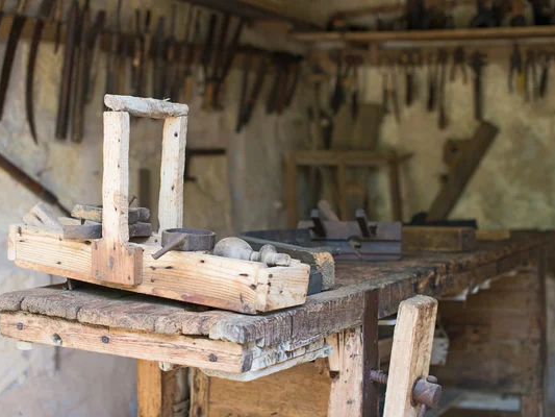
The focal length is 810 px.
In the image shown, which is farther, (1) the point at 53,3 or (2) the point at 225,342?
(1) the point at 53,3

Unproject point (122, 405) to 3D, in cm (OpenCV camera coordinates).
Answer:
(-83, 105, 430)

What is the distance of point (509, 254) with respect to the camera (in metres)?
4.09

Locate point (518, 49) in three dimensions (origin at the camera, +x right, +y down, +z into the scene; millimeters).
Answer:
(1736, -1146, 5830)

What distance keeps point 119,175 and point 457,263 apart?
1.72 m

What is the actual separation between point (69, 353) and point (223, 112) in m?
2.03

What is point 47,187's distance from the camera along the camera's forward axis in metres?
3.93

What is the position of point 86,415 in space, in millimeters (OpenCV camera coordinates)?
(-964, 1046, 4079)

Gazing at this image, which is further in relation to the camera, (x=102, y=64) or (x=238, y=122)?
(x=238, y=122)

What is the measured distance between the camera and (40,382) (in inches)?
151

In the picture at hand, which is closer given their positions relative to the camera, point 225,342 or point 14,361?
point 225,342

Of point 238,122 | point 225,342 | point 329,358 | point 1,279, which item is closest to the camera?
point 225,342

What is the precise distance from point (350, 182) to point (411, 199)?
566 mm

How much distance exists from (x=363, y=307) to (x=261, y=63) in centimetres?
334

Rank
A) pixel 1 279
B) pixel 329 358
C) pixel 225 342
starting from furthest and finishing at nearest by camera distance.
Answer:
pixel 1 279 → pixel 329 358 → pixel 225 342

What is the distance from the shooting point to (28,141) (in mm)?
3852

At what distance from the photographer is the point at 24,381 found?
376 cm

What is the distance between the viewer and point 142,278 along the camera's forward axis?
7.17 feet

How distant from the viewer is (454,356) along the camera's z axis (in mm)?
4554

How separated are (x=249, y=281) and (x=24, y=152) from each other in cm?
218

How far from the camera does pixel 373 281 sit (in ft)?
8.95

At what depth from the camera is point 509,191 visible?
6017mm

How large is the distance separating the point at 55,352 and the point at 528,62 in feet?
12.8
